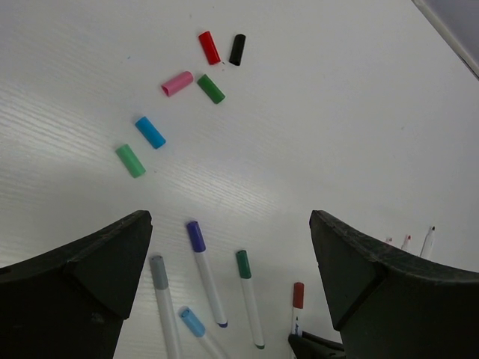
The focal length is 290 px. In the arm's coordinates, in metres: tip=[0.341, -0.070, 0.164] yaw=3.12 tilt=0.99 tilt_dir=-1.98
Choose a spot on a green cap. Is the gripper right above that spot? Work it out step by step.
Green cap: at (242, 256)
Going straight down, the gripper lands at: (157, 200)
Offset right in the picture ≈ 0.090 m
Offset up in the picture ≈ -0.065 m
Picture right, in the arm's axes = (cos(yaw), sin(yaw)) = (cos(3.12), sin(3.12)) = (-1.000, 0.022)
Picture up, in the arm's axes = (-sin(yaw), cos(yaw)) = (-0.022, -1.000)
Move = offset right × picture right + offset up × picture up = 0.090 × (-1.000, 0.022) + (-0.065) × (-0.022, -1.000) = (-0.089, 0.067) m
Goal = tip + move = (0.341, -0.070) + (-0.089, 0.067) = (0.252, -0.003) m
Distance to move = √((-0.089)² + 0.067²) = 0.111 m
Lined up (within 0.02 m)? 0.111 ≥ 0.02, so no
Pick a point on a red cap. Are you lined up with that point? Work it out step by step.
Red cap: at (298, 292)
Going straight down, the gripper lands at: (157, 200)
Offset right in the picture ≈ 0.175 m
Offset up in the picture ≈ -0.124 m
Picture right, in the arm's axes = (cos(yaw), sin(yaw)) = (cos(3.12), sin(3.12)) = (-1.000, 0.022)
Picture up, in the arm's axes = (-sin(yaw), cos(yaw)) = (-0.022, -1.000)
Move = offset right × picture right + offset up × picture up = 0.175 × (-1.000, 0.022) + (-0.124) × (-0.022, -1.000) = (-0.172, 0.128) m
Goal = tip + move = (0.341, -0.070) + (-0.172, 0.128) = (0.169, 0.058) m
Distance to move = √((-0.172)² + 0.128²) = 0.214 m
Lined up (within 0.02 m)? 0.214 ≥ 0.02, so no
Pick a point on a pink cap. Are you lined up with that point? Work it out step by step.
Pink cap: at (178, 82)
Going straight down, the gripper lands at: (157, 200)
Offset right in the picture ≈ 0.018 m
Offset up in the picture ≈ 0.111 m
Picture right, in the arm's axes = (cos(yaw), sin(yaw)) = (cos(3.12), sin(3.12)) = (-1.000, 0.022)
Picture up, in the arm's axes = (-sin(yaw), cos(yaw)) = (-0.022, -1.000)
Move = offset right × picture right + offset up × picture up = 0.018 × (-1.000, 0.022) + 0.111 × (-0.022, -1.000) = (-0.020, -0.111) m
Goal = tip + move = (0.341, -0.070) + (-0.020, -0.111) = (0.321, -0.181) m
Distance to move = √((-0.020)² + (-0.111)²) = 0.113 m
Lined up (within 0.02 m)? 0.113 ≥ 0.02, so no
